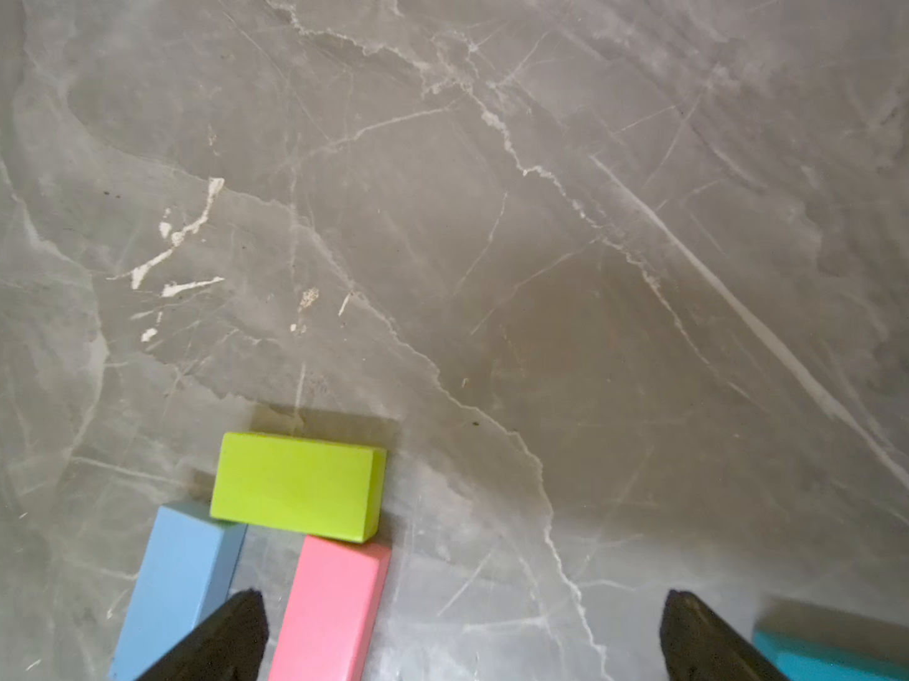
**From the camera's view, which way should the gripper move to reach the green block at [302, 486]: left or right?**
left

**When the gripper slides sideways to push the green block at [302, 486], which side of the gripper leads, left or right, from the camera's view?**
left

